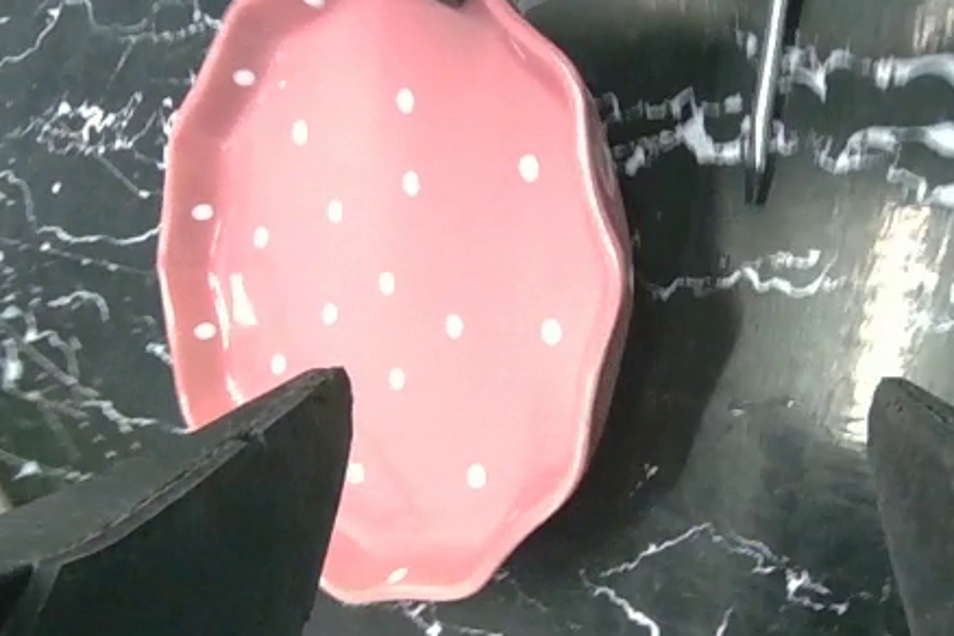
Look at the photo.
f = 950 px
Question: does the pink dotted plate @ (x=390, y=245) fall within 300 mm of gripper tips
Answer: yes

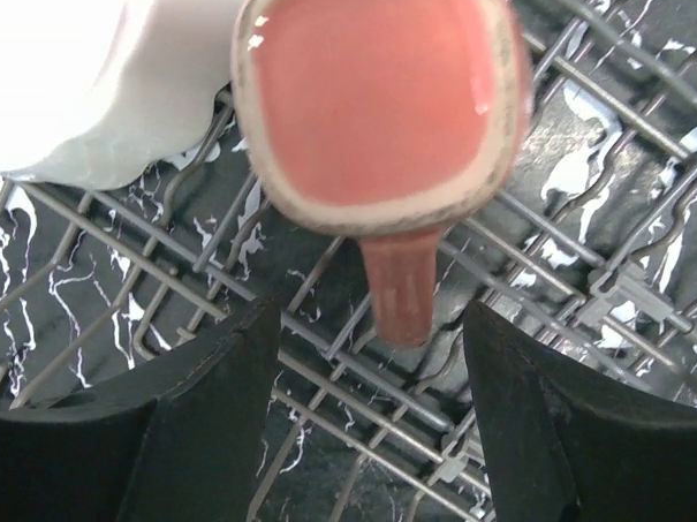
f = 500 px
Question: does the dish rack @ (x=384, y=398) fall within 100 mm of gripper tips
Answer: yes

